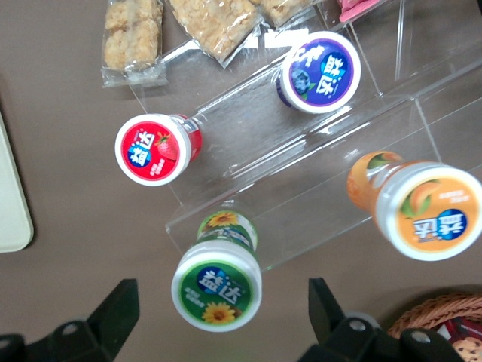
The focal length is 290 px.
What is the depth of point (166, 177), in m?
0.221
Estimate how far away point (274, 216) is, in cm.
24.8
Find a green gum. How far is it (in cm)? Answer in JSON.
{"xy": [217, 285], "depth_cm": 17.0}
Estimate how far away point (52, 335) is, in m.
0.094
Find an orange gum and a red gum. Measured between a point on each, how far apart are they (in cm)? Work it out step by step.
Orange gum: pixel (425, 207), depth ≈ 15.6 cm
Red gum: pixel (154, 148), depth ≈ 21.6 cm
Offset across the image ≈ 16.9 cm
Depth offset = 21.6 - 15.6 = 6.0 cm
Distance = √(offset across the image² + depth offset²) = √(16.9² + 6.0²) = 17.9 cm
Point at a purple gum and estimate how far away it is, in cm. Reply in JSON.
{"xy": [319, 72], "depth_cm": 20.0}
